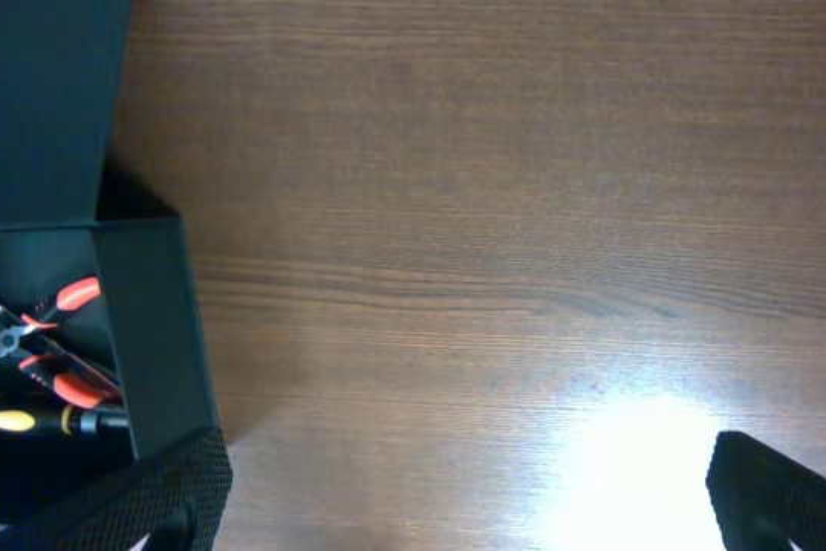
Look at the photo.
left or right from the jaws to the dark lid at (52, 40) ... left
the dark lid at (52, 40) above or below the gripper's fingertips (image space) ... above
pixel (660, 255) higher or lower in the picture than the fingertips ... higher
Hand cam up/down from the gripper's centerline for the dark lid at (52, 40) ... up
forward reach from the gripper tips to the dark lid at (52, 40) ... 250 mm
